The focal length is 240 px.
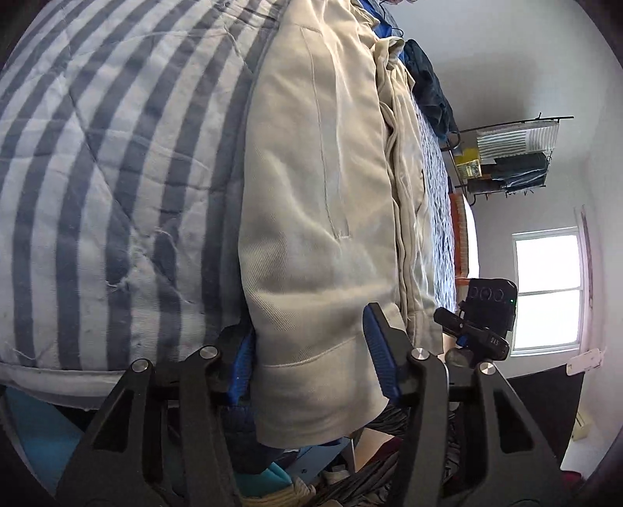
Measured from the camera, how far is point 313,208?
0.13 meters

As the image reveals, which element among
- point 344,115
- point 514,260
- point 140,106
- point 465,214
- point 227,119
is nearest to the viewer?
point 140,106

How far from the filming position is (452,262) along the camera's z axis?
22.41 inches

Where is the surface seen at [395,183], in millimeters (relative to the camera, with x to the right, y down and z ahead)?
(97, -73, 257)

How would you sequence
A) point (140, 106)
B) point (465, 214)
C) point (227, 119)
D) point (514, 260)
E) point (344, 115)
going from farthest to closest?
point (514, 260)
point (465, 214)
point (344, 115)
point (227, 119)
point (140, 106)

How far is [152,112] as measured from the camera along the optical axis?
0.08m

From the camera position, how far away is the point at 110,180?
7.1cm

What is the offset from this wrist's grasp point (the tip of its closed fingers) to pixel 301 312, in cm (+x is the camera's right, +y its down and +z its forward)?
(-0.5, -0.4, -1.9)

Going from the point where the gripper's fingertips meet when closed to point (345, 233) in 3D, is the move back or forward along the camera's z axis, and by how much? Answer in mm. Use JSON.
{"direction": "forward", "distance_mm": 28}

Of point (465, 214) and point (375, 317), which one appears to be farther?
point (465, 214)

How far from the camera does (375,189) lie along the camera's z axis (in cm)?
19.9

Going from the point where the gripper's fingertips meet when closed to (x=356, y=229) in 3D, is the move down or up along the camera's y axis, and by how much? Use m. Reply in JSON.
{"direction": "up", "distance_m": 0.048}

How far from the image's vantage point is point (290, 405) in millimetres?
97

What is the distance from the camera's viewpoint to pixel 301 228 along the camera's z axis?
0.396ft

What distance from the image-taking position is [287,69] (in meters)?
0.13

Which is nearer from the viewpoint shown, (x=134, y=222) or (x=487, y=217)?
(x=134, y=222)

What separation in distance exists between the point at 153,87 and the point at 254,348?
0.14m

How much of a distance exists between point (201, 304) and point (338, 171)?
0.12m

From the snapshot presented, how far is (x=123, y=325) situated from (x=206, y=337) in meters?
0.04

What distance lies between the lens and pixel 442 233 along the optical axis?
47.8 centimetres

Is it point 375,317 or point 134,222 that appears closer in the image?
point 134,222

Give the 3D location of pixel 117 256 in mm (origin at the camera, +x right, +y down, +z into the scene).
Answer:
(-78, 4, 73)

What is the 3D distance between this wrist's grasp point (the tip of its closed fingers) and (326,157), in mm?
94

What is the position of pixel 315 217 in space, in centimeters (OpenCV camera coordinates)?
(0.3, -1.7, 13.3)

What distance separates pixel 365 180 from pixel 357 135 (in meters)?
0.04

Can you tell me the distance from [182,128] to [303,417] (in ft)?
0.51

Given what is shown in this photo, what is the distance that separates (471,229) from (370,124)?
235.5 cm
